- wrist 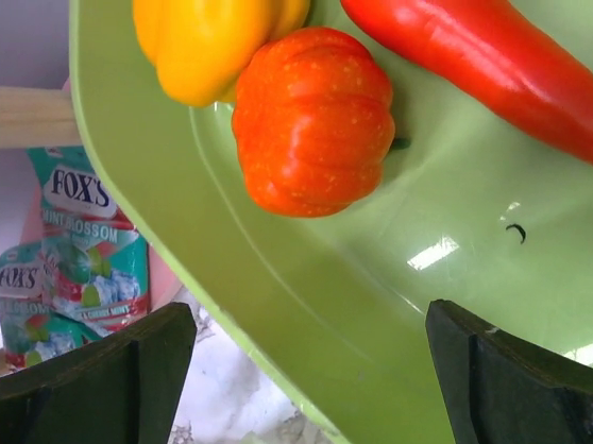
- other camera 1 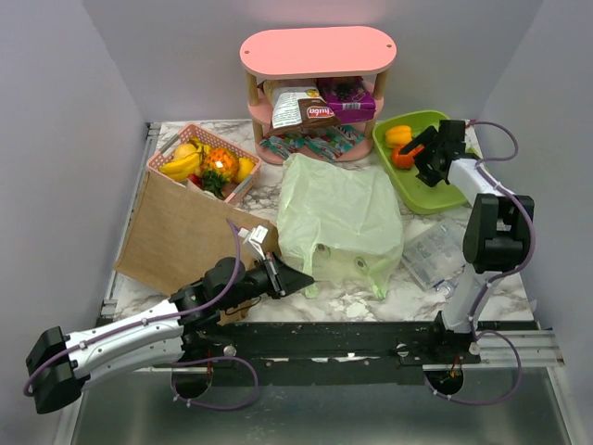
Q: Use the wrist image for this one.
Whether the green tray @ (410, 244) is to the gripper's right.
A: yep
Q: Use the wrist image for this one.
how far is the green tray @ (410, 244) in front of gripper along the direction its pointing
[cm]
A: 6.4 cm
